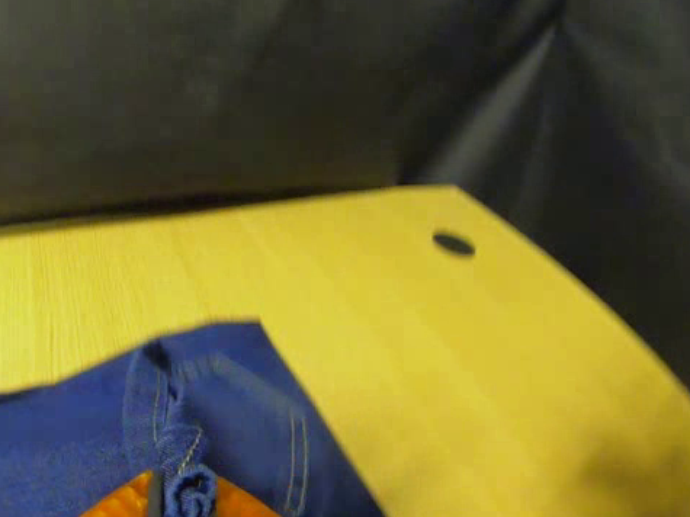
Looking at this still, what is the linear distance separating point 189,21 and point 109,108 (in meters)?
0.09

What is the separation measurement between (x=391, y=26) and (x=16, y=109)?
310 millimetres

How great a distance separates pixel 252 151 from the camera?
37.1 cm

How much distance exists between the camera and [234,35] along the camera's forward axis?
0.30m

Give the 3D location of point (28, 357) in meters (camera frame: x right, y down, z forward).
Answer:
(-0.173, 0.062, 0.208)

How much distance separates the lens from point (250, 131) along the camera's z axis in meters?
0.36

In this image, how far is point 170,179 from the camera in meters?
0.35

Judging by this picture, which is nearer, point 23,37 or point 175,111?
point 23,37

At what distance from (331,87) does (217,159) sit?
12.1 cm

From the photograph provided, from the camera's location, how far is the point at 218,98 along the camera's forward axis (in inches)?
12.90

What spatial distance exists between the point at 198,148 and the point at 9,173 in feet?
0.48

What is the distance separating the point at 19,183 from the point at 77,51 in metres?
0.12

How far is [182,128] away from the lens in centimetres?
32.5

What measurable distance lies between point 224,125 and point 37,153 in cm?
14.5

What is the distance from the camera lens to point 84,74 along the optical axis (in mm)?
256

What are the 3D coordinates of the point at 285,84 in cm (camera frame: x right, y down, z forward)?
(-3.9, -15.8, 35.0)

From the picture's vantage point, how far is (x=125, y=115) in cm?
29.2

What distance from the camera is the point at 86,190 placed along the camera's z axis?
0.31m

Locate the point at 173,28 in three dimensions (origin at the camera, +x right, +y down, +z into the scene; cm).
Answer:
(-10.4, -18.7, 27.4)
